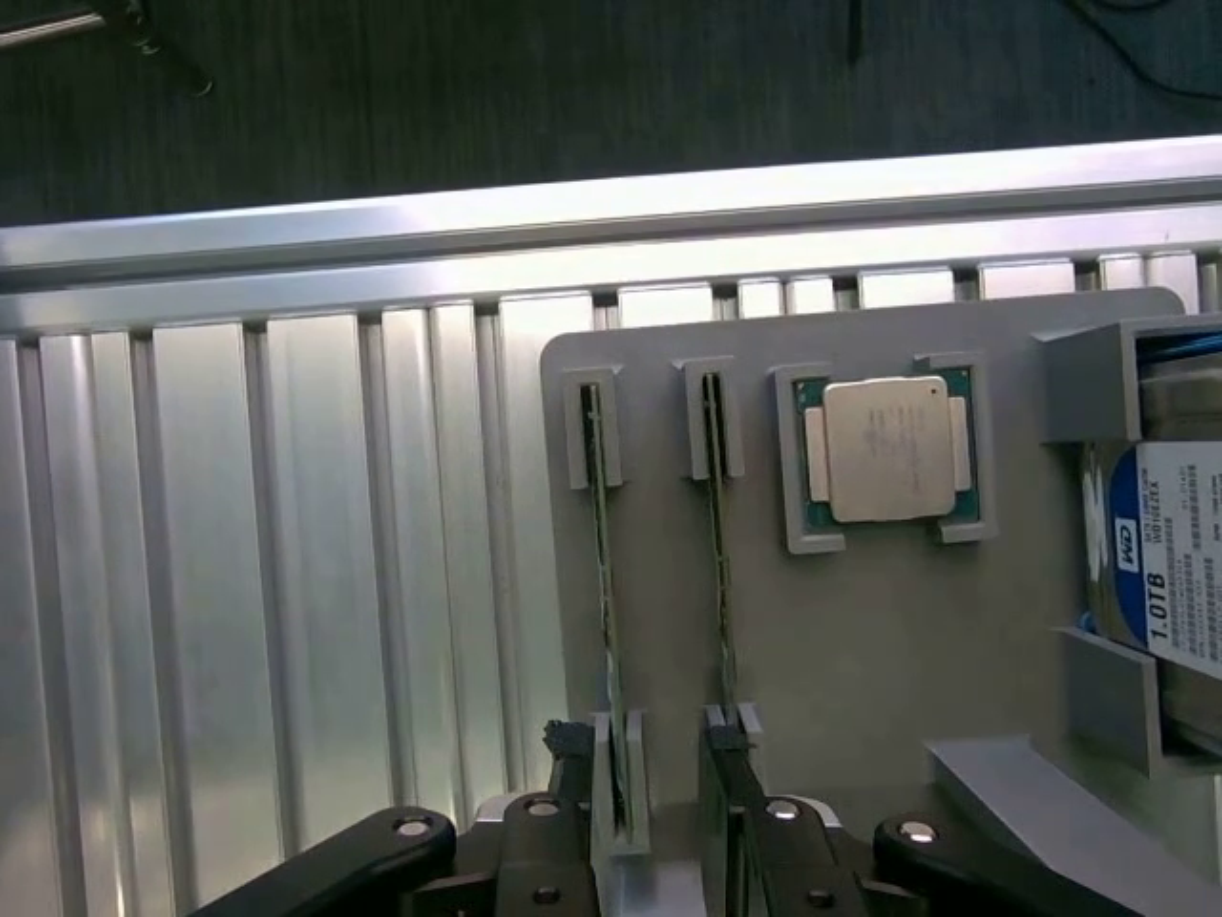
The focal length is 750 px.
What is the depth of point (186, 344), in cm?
25.4
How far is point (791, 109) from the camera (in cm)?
108.3
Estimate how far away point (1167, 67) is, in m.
1.088
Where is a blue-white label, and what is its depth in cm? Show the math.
Pixel: (1165, 495)
Edge pixels: (1165, 444), (1165, 658)
Apparent span = 658 - 444 = 214 px
Real span ≈ 5.8 cm
Distance from the camera = focal length · real span / apparent span = 750 · 5.8 / 214 = 20.3 cm
